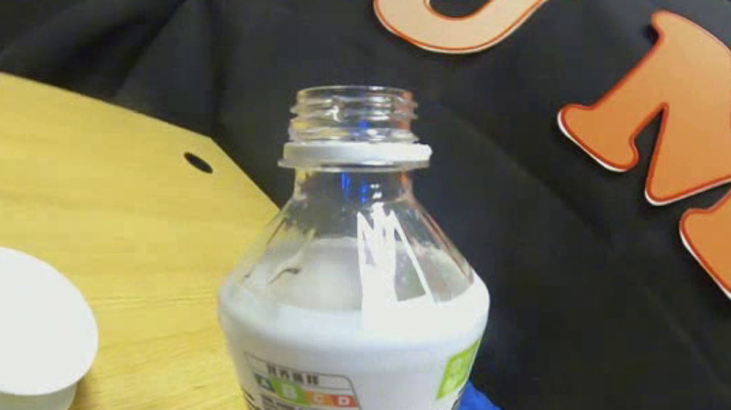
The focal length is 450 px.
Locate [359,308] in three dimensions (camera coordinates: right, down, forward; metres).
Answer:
(-0.001, 0.019, 0.070)

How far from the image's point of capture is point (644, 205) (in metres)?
0.44

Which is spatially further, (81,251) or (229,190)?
(229,190)

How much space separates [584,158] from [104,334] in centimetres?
52.2

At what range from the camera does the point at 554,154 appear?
0.50m

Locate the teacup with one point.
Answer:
[6,330]

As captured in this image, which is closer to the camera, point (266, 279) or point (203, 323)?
point (266, 279)

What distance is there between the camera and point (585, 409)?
0.43m

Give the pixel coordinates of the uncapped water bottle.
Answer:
(353, 357)

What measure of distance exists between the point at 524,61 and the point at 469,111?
0.11m

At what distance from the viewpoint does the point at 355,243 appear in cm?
7.9

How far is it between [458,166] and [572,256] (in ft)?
0.63

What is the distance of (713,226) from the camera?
0.39m

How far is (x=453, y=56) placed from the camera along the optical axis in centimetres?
56.9

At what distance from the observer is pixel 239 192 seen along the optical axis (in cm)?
61.9

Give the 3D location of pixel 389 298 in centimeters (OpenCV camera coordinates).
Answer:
(0.4, 1.8, 7.2)

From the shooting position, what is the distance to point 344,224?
0.08 m

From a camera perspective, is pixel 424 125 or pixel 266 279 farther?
pixel 424 125

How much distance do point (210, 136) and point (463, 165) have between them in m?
0.42
